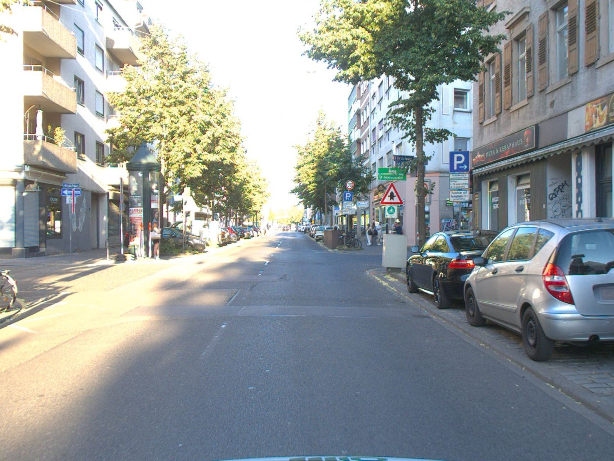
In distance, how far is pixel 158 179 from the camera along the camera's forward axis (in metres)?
30.5

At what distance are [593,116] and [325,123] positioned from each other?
53590 millimetres

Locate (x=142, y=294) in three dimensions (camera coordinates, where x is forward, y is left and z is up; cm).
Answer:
(1436, 382, -141)

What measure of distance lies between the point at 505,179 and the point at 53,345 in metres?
16.5

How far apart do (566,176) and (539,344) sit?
37.5 feet

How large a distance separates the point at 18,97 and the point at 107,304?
19.2 meters

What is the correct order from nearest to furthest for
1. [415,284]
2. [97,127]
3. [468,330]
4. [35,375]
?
[35,375] < [468,330] < [415,284] < [97,127]

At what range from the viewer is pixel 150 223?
27103 millimetres

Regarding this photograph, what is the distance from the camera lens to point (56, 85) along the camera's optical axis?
29.6 meters

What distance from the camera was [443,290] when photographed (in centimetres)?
1168

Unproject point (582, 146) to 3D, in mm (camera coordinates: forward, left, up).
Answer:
(14958, -6645, 1921)

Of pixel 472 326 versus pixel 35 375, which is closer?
pixel 35 375

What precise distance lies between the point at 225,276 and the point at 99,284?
168 inches

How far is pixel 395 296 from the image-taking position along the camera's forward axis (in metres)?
14.3

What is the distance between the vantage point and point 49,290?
620 inches

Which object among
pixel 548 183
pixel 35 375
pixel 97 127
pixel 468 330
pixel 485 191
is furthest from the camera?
pixel 97 127

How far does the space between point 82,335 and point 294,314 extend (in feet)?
11.8

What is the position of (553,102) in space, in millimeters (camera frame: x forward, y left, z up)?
(17171, -6839, 3385)

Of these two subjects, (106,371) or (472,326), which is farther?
(472,326)

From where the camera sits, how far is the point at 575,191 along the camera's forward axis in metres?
15.8

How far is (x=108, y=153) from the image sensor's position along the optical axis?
40.7 meters

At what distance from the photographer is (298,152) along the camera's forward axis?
224 ft

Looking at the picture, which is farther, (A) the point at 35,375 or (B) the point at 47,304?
(B) the point at 47,304
